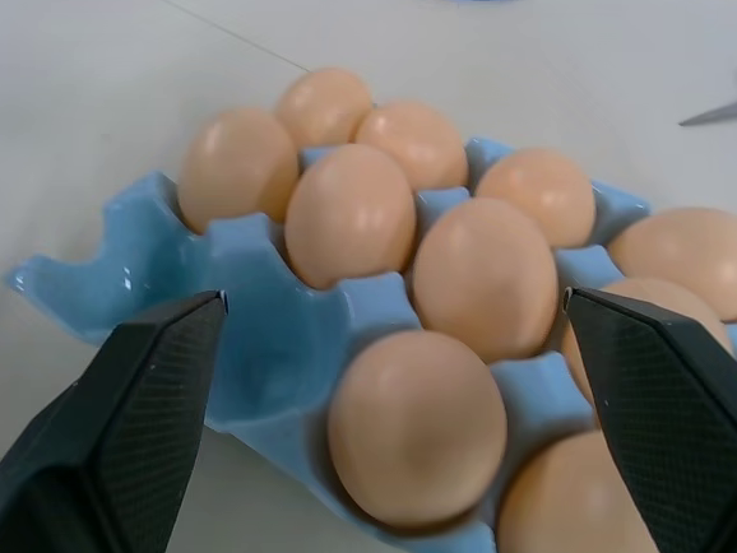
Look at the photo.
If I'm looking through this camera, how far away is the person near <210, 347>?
I can't tell, because I don't see any person.
Tell me how far it is between the egg near <416, 427> and point <511, 399>.
2.9 cm
